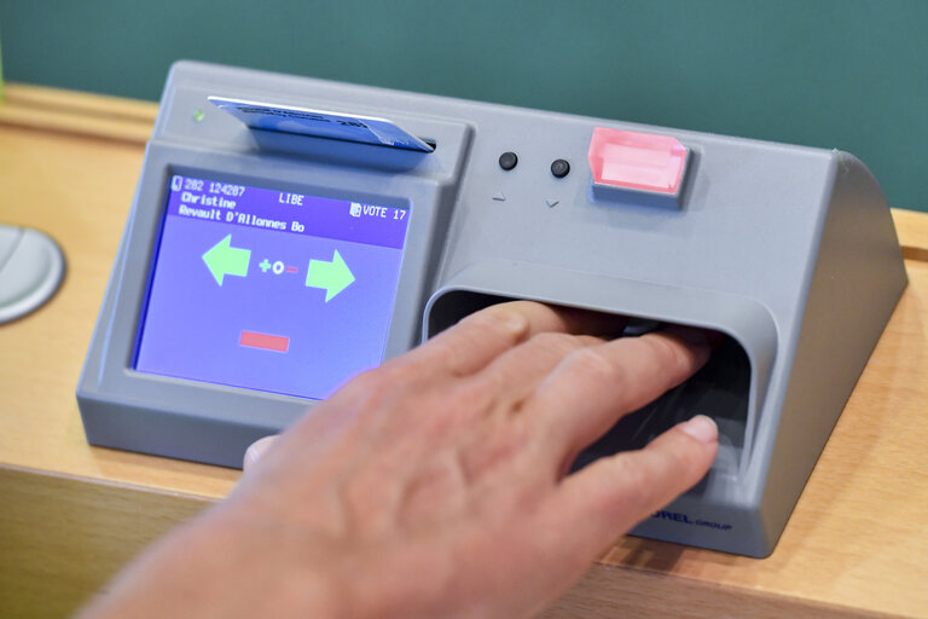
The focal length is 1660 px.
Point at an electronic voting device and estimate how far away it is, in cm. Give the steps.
Position in the image: (464, 231)
Edges: (120, 249), (893, 304)
Span in the image = √((893 − 120)² + (304 − 249)²) = 775 px
Real span ≈ 23.2 cm
Depth = focal length × real span / span in the image = 1660 × 23.2 / 775 = 49.7 cm
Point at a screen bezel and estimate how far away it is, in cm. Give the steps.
Position in the image: (253, 175)
Edges: (93, 350), (438, 190)
Span in the image = √((438 − 93)² + (350 − 190)²) = 380 px
Real span ≈ 11.5 cm
Depth = focal length × real span / span in the image = 1660 × 11.5 / 380 = 50.2 cm
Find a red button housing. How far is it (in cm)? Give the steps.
Position in the image: (637, 162)
Edges: (589, 151), (684, 172)
Span in the image = √((684 − 589)² + (172 − 151)²) = 97 px
Real span ≈ 2.8 cm
Depth = focal length × real span / span in the image = 1660 × 2.8 / 97 = 47.9 cm
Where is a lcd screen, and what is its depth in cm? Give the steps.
Position in the image: (271, 287)
Edges: (150, 299), (396, 277)
Span in the image = √((396 − 150)² + (299 − 277)²) = 247 px
Real span ≈ 7.5 cm
Depth = focal length × real span / span in the image = 1660 × 7.5 / 247 = 50.4 cm
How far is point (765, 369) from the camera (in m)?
0.451
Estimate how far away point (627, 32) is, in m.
0.634
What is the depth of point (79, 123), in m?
0.642
